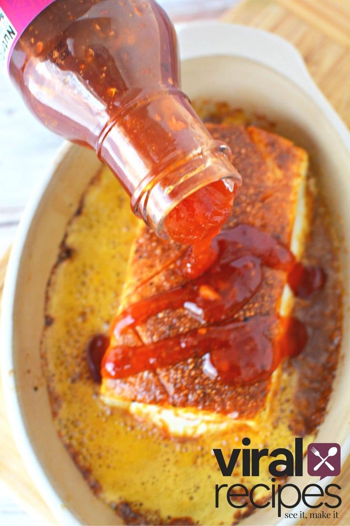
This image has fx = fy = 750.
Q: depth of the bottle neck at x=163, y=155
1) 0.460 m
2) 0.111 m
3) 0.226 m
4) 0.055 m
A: 3)
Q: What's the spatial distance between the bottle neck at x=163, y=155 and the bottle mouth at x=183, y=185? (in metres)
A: 0.011 m.
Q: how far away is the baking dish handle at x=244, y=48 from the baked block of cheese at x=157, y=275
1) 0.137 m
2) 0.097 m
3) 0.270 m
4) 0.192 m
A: 2)
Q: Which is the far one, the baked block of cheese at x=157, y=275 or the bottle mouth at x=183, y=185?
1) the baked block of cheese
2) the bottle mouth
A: 1)
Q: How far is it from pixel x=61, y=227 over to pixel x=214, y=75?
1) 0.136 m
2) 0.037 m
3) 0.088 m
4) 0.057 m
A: 3)
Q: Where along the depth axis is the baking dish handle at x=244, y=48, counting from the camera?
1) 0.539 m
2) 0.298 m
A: 2)
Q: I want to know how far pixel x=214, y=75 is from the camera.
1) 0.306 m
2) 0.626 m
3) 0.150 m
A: 1)
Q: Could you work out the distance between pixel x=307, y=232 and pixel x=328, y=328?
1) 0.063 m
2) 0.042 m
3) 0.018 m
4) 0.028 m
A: 2)
